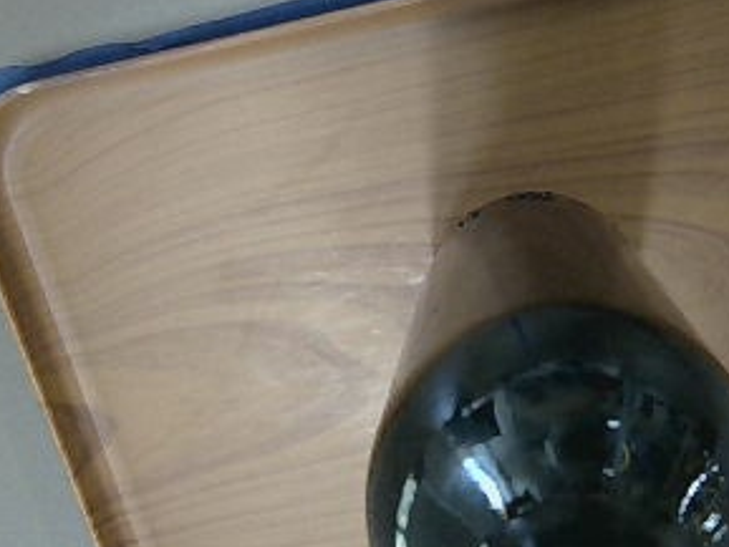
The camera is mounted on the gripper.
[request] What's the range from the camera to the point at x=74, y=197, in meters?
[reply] I'd say 0.377 meters.
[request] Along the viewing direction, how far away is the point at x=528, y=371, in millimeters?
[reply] It's about 190 millimeters away.
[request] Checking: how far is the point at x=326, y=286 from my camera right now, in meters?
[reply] 0.381 meters or so.
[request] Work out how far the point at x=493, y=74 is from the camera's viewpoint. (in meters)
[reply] 0.354 meters or so.
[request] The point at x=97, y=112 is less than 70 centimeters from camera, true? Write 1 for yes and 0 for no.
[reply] 1
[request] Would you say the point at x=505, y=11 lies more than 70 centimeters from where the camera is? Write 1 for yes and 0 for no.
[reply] 0
